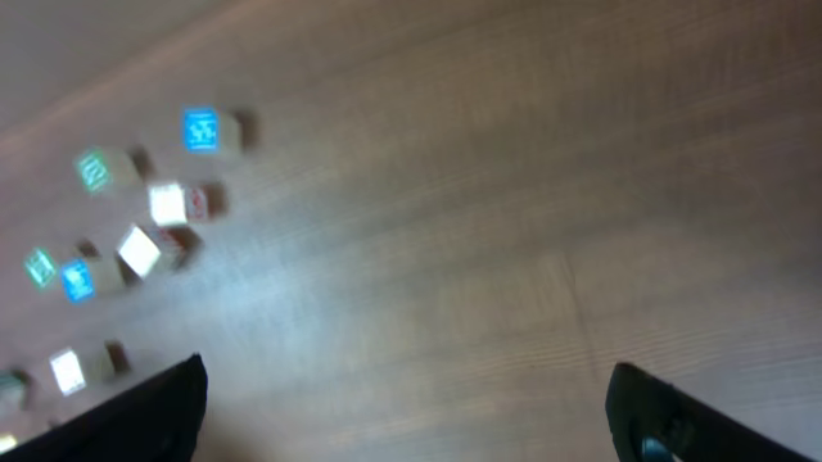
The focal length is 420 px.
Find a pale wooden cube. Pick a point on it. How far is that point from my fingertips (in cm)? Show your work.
Where the fingertips would meet: at (406, 383), depth ≈ 9.5 cm
Pale wooden cube: at (149, 250), depth ≈ 34.1 cm
Ahead = object depth − fingertip depth = 34.1 − 9.5 = 24.6 cm
Right of the fingertips ≈ -21.2 cm
Down from the fingertips ≈ -1.8 cm
Distance = √(ahead² + right² + down²) = √(24.6² + (-21.2)² + (-1.8)²) = 32.5 cm
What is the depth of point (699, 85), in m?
0.269
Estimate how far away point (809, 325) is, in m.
0.255
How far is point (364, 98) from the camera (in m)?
0.326
